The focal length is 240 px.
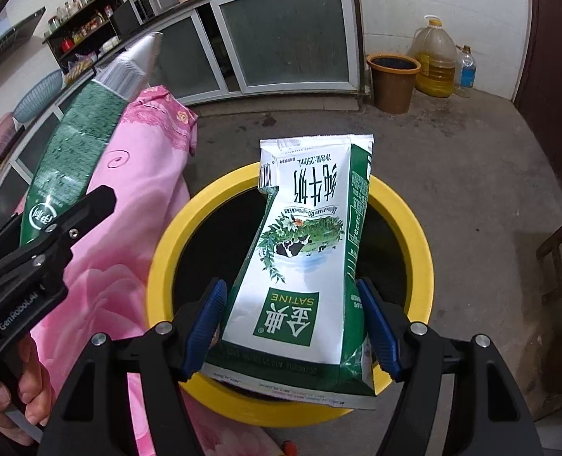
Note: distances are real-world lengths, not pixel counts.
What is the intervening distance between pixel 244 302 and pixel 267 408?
10.1cm

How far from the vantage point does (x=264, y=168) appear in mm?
153

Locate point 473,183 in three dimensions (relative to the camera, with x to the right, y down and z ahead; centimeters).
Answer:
(76.1, -16.9, 70.4)

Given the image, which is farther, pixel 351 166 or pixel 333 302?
pixel 351 166

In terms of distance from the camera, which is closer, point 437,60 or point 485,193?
point 485,193

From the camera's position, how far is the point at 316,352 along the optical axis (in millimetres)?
86

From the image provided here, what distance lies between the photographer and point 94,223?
0.10 metres

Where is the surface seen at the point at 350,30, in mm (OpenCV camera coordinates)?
(269, -789, 680)

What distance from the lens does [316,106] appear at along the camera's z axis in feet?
3.62

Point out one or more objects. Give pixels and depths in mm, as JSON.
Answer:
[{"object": "oil jug", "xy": [435, 59], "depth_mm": 855}, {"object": "brown bucket", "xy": [394, 83], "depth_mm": 848}, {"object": "yellow-rimmed black trash bin", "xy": [174, 234], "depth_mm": 249}, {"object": "bottle", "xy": [465, 68], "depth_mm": 836}]

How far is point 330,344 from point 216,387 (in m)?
0.13

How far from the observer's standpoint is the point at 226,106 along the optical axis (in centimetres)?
125.0

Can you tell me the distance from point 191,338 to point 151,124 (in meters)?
0.49

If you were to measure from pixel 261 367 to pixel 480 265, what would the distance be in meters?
0.80

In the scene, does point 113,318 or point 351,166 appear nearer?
point 351,166

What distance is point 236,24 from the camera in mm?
766

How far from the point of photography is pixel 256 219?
12.06 inches

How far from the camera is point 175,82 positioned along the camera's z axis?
1.18 m
